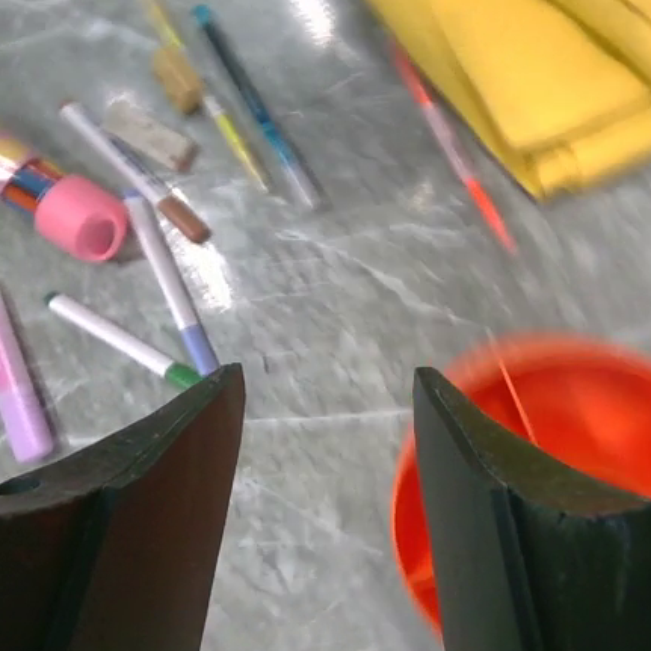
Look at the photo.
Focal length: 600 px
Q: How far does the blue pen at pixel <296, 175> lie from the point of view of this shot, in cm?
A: 34.6 cm.
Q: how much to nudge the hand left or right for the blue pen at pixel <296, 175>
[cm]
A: 2.5 cm left.
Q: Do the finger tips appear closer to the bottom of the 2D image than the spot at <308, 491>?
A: No.
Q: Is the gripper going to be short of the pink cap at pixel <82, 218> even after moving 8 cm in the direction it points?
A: Yes.
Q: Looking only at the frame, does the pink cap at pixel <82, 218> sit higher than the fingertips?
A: Yes.
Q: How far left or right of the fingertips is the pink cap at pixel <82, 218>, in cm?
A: 14.4 cm left.
